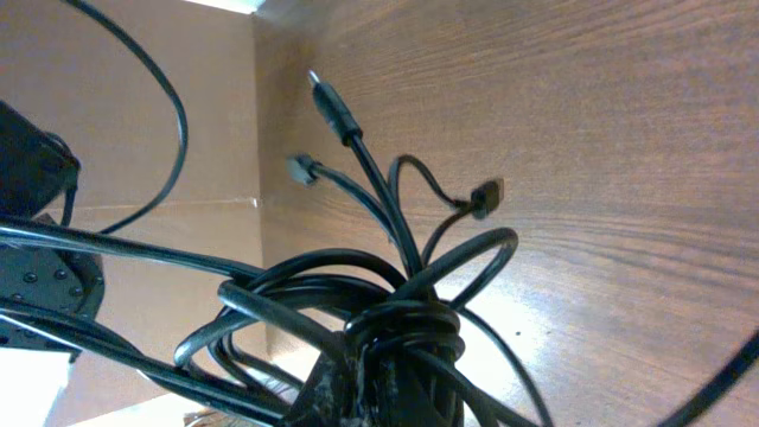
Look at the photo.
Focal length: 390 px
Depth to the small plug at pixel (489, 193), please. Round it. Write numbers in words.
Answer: thirty-seven centimetres
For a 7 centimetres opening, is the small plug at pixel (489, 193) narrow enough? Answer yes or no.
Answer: yes
